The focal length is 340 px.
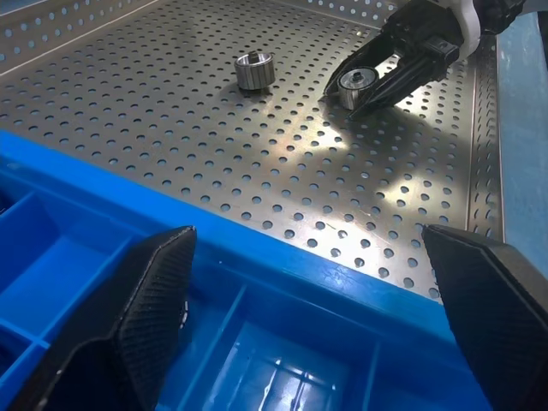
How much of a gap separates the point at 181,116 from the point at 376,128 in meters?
0.163

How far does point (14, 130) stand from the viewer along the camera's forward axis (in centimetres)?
25.2

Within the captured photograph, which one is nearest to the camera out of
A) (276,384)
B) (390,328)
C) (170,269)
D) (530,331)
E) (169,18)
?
(530,331)

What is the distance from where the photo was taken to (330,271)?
12.0cm

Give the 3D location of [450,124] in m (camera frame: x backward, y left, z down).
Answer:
(-0.300, -0.159, -0.076)

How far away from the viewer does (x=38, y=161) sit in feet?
0.474

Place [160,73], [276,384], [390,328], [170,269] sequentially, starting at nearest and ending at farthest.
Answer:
[170,269] < [390,328] < [276,384] < [160,73]

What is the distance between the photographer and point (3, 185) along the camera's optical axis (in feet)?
0.533

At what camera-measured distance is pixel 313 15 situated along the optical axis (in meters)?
0.438

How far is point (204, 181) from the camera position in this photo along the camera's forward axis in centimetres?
23.0

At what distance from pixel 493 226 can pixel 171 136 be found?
223 millimetres

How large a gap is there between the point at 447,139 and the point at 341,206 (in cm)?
13.3

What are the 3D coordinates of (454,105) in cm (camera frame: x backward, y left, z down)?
(-32.0, -17.4, -9.9)

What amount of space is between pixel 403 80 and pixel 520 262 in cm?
23.0

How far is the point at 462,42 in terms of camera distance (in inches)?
10.03

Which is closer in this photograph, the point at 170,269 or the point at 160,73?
the point at 170,269

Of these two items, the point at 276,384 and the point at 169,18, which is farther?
the point at 169,18

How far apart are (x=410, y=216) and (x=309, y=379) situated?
0.129 m

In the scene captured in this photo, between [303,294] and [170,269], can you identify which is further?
[303,294]

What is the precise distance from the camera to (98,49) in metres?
0.334

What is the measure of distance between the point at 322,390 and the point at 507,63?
12.77 inches

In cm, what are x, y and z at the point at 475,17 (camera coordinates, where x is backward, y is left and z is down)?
(-24.7, -15.1, -14.3)

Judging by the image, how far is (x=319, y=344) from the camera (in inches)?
5.75
